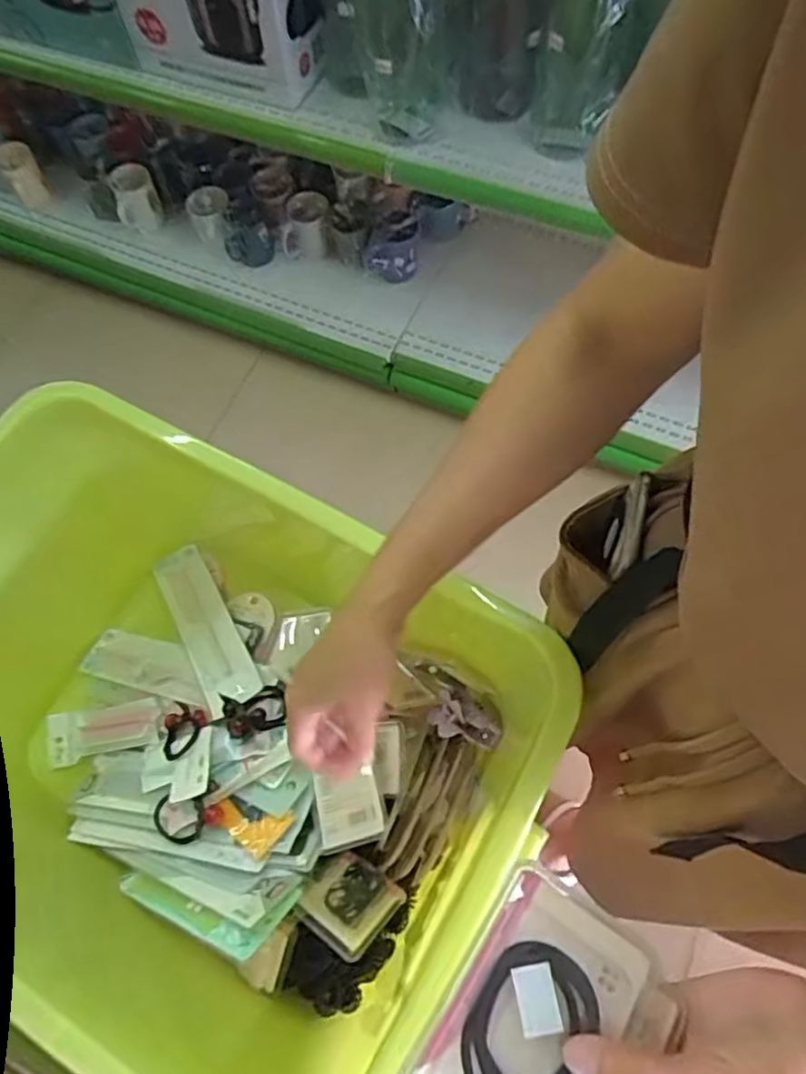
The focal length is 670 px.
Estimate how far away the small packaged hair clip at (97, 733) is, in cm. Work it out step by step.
Edges: (45, 740), (160, 720)
Real size ≈ 12.6 cm
Apparent size = √((160 - 45)² + (740 - 720)²) = 117 px
Depth = focal length · real size / apparent size = 670 · 12.6 / 117 = 72.2 cm
